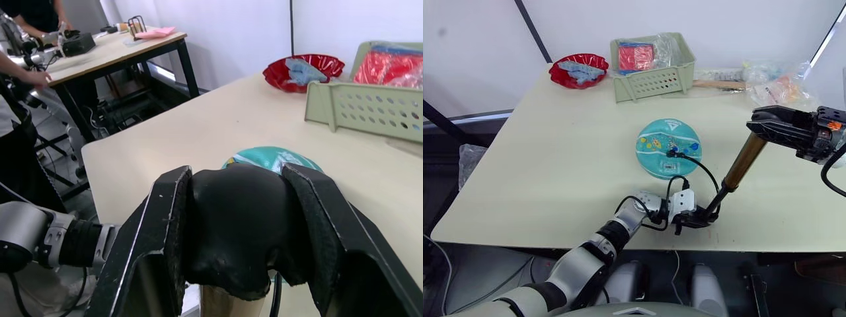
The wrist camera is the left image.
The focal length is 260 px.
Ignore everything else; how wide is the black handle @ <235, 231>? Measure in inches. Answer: about 1.4 inches
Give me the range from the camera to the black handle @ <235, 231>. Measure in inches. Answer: about 2.7 inches
